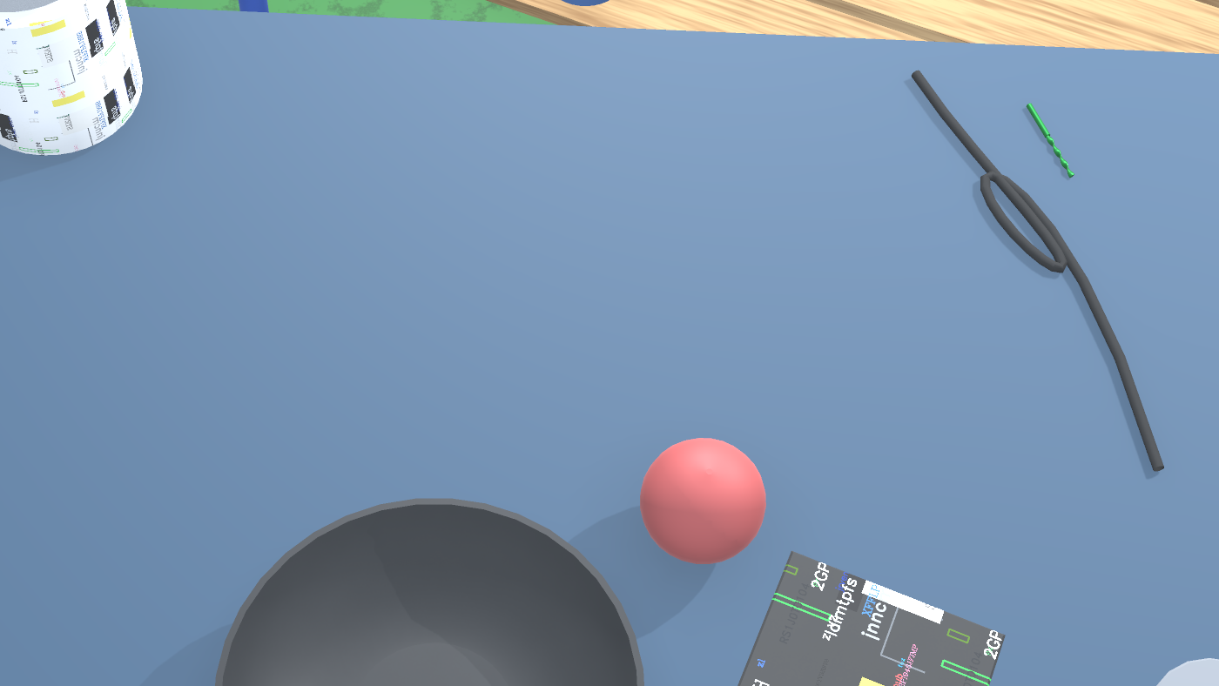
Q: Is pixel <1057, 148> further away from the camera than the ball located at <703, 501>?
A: yes
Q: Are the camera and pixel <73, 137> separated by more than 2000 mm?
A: no
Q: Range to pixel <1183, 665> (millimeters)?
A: 775 mm, roughly.
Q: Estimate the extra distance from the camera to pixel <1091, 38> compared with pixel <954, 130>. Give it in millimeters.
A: 759 mm.
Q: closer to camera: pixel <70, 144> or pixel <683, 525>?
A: I'd say pixel <683, 525>.
